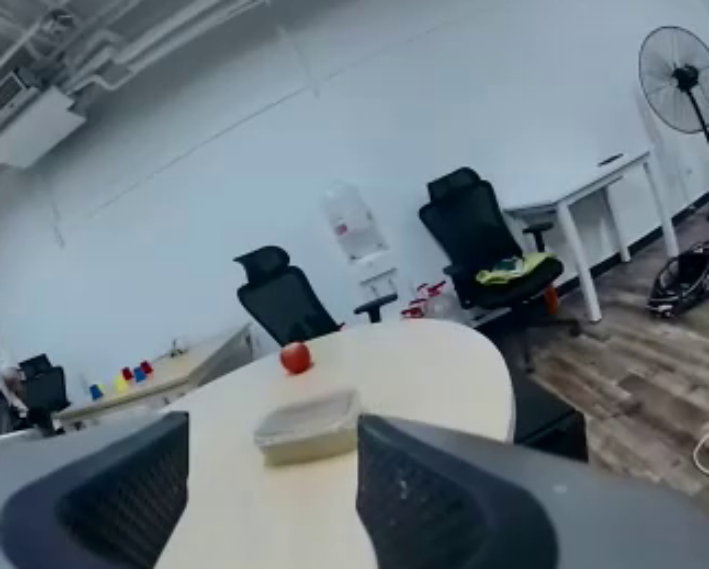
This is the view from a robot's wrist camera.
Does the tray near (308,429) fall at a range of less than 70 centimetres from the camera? Yes
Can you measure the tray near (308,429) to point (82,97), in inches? My estimate is 122.1 inches.
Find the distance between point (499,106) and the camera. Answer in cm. About 227.3 centimetres from the camera.
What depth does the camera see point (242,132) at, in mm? Maybe 2223 millimetres.
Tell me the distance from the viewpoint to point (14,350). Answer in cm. About 232.5 centimetres from the camera.
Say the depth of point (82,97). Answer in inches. It's roughly 74.0 inches from the lens.
